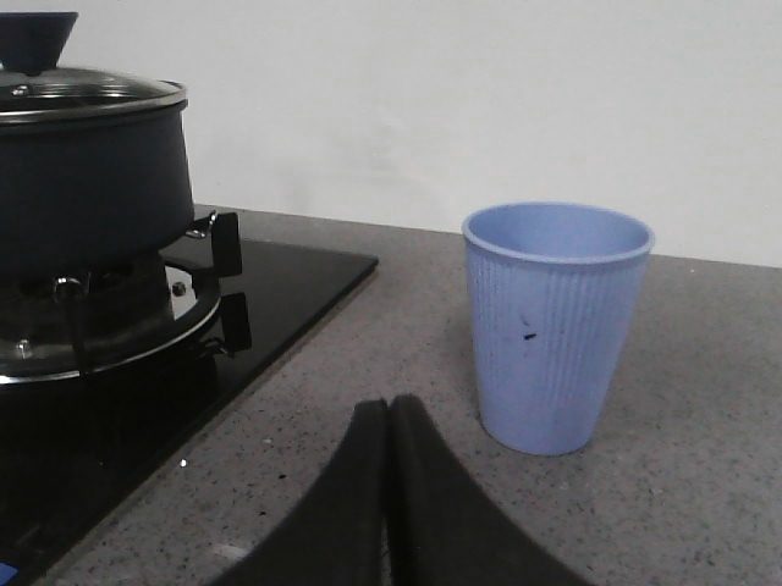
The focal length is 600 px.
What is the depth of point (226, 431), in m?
0.311
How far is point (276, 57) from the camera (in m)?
0.584
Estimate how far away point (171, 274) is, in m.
0.464
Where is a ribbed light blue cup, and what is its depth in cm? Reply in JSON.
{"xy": [555, 269], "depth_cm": 23.0}
